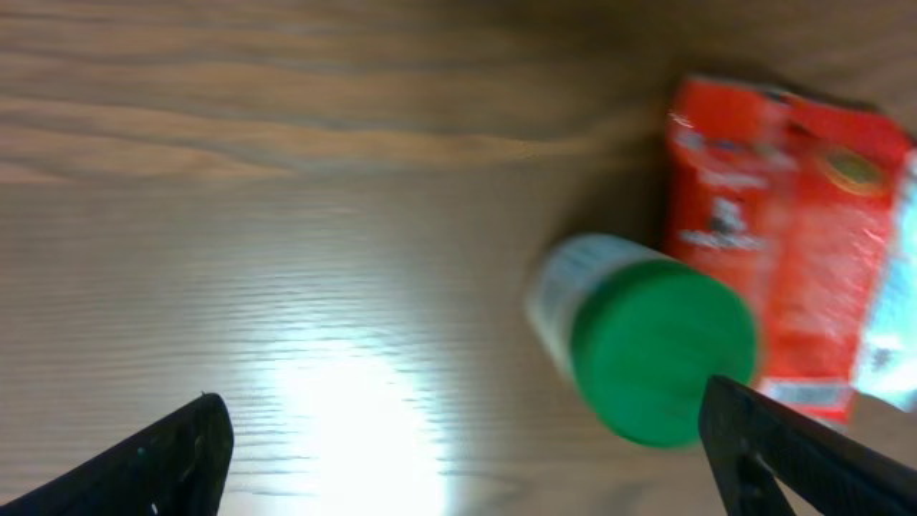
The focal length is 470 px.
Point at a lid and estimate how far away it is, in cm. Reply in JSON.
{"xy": [664, 327], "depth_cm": 16.2}
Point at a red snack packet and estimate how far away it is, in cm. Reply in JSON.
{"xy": [791, 159], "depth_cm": 21.4}
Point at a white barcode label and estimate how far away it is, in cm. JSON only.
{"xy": [823, 394], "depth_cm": 23.2}
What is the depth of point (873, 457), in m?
0.06
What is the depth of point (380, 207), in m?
0.23
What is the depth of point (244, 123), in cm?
21.5
